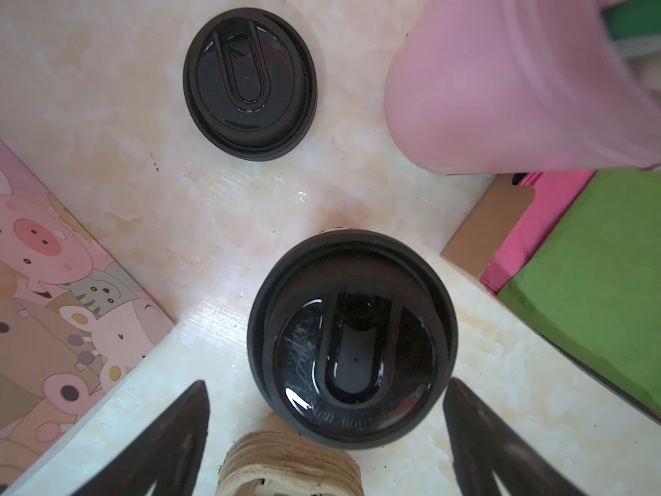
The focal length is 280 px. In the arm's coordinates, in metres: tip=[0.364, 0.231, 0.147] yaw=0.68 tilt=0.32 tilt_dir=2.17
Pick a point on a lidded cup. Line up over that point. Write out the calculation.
Lidded cup: at (351, 339)
Going straight down, the gripper lands at: (324, 379)
Gap right in the picture ≈ 0.011 m
Gap up in the picture ≈ 0.015 m
Picture right, in the arm's axes = (cos(yaw), sin(yaw)) = (cos(0.68), sin(0.68)) = (0.778, 0.629)
Picture up, in the arm's axes = (-sin(yaw), cos(yaw)) = (-0.629, 0.778)
Move = gap right * picture right + gap up * picture up = 0.011 * (0.778, 0.629) + 0.015 * (-0.629, 0.778) = (-0.001, 0.019) m
New position = tip + move = (0.364, 0.231) + (-0.001, 0.019) = (0.363, 0.250) m
Distance to move = sqrt((-0.001)^2 + 0.019^2) = 0.019 m
Lined up before moving (within 0.02 m)? 0.019 < 0.02, so yes
